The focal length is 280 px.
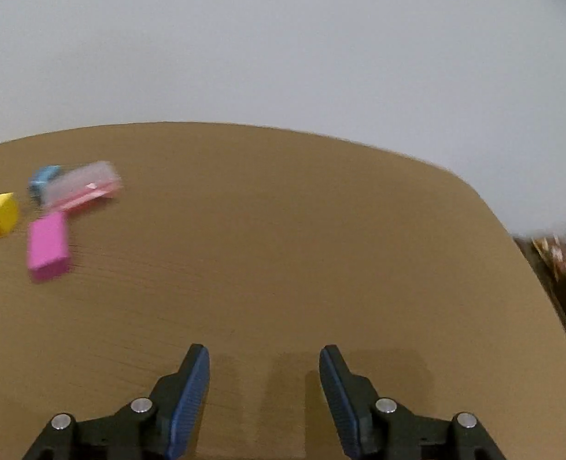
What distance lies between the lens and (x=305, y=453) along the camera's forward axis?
4.06 inches

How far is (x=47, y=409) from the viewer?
85 millimetres

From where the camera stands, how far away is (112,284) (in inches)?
6.26

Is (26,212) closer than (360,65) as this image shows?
Yes

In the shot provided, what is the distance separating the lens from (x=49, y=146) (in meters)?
0.31

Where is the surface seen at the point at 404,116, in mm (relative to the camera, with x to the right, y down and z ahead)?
(184, -178, 383)

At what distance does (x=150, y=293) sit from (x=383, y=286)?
16.0 centimetres

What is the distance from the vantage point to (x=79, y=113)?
362mm

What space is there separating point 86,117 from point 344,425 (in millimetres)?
524

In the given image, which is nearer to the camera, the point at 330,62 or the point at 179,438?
the point at 179,438

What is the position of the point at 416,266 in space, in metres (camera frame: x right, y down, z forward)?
(0.113, 0.027, 0.221)

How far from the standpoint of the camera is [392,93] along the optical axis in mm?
363

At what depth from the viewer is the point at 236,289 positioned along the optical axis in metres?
0.17

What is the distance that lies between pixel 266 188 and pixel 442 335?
0.649 ft

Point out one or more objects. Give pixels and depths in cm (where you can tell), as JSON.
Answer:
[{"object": "round brown table", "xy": [314, 242], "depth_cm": 22.0}, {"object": "clear pink case", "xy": [84, 187]}, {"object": "pink block", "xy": [48, 247], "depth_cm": 15.6}]

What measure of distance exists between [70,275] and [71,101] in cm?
37.8

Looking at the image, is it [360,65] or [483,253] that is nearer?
[483,253]

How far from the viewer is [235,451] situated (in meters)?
0.10
